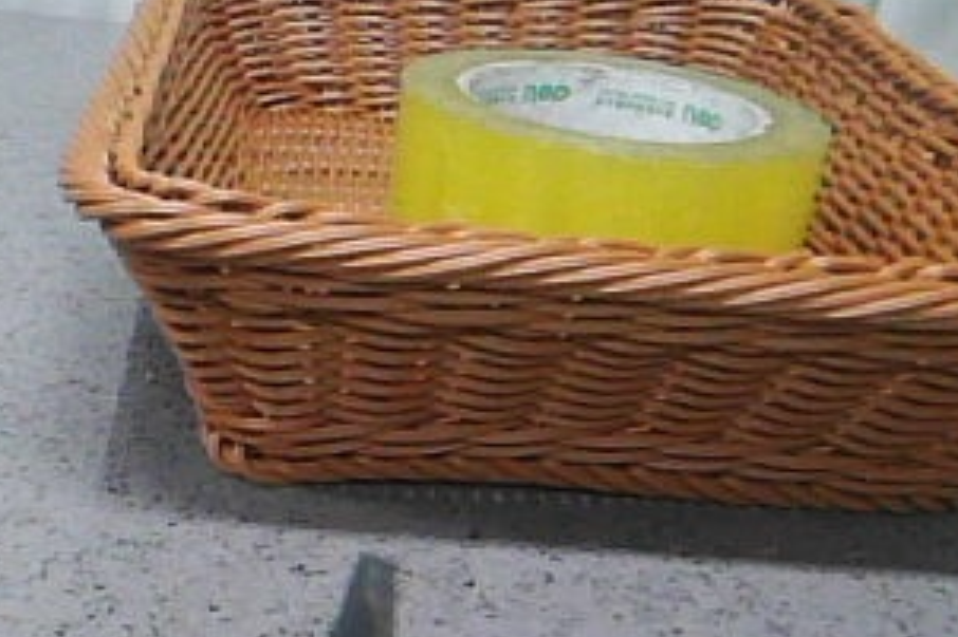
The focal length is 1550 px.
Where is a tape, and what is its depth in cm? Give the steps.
Location: (607, 150)
Opposite edges: (398, 129), (824, 167)
Size in pixels = √((824 - 398)² + (167 - 129)²) = 428 px
Physical size ≈ 10.5 cm
Distance = focal length × physical size / size in pixels = 1550 × 10.5 / 428 = 38.0 cm
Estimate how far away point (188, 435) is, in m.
0.353
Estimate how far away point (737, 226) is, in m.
0.372
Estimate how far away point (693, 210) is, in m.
0.365
